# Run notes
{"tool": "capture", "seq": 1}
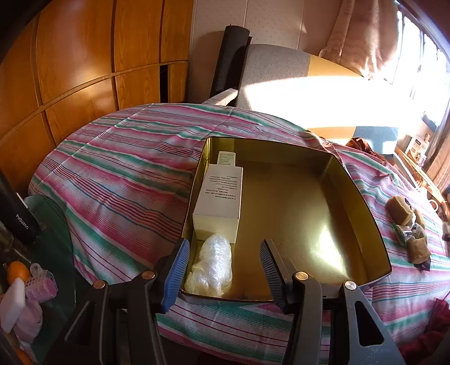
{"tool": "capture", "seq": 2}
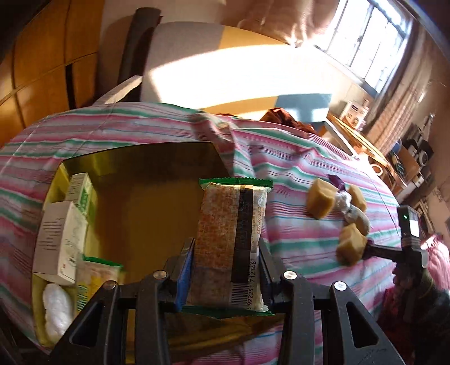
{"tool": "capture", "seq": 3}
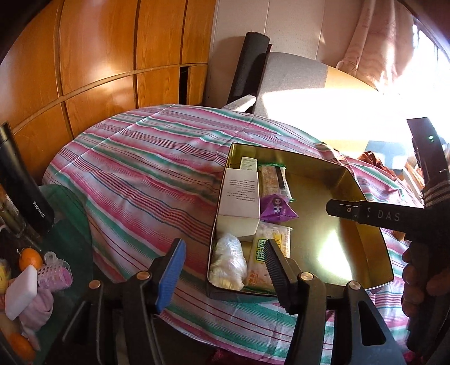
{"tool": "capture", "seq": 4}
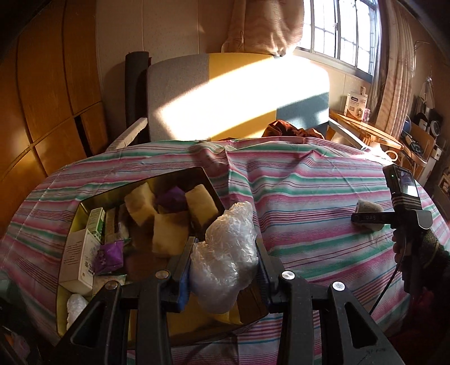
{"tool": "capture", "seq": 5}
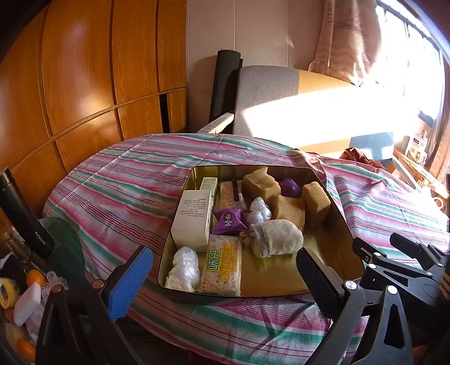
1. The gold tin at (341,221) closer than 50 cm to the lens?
Yes.
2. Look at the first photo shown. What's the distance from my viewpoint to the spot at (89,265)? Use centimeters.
17.0 cm.
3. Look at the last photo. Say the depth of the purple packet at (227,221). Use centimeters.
26.6 cm.
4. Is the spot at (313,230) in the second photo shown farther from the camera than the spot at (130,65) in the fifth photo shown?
No.
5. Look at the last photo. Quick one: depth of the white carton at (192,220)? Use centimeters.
24.4 cm.
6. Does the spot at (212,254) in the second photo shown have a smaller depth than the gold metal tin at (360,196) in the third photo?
Yes.
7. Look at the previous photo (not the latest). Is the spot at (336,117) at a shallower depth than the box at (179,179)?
No.
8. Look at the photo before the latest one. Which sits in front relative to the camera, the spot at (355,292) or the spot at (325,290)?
The spot at (325,290).
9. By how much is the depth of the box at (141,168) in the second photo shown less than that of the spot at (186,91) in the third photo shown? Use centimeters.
71.1 cm.
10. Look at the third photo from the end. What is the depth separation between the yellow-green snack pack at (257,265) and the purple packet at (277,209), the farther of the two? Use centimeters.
4.9 cm.
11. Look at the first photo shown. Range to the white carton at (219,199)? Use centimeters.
19.7 cm.
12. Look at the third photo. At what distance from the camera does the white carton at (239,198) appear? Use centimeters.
21.8 cm.
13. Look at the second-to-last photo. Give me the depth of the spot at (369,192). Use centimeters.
36.1 cm.
